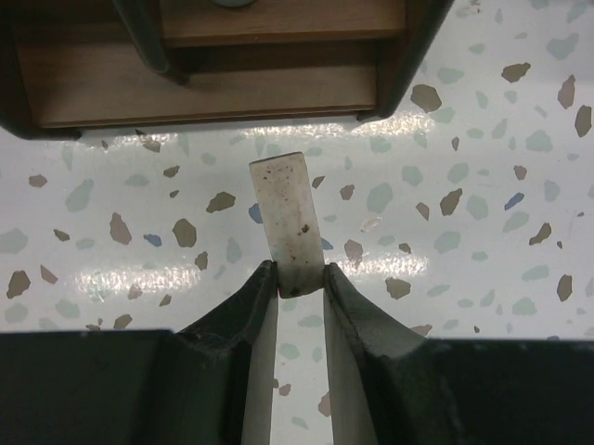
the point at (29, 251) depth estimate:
9 inches
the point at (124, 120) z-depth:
7 inches
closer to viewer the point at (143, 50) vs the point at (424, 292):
The point at (143, 50)
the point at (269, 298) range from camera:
4 inches
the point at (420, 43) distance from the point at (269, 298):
4 inches
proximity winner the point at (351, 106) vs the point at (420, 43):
The point at (420, 43)
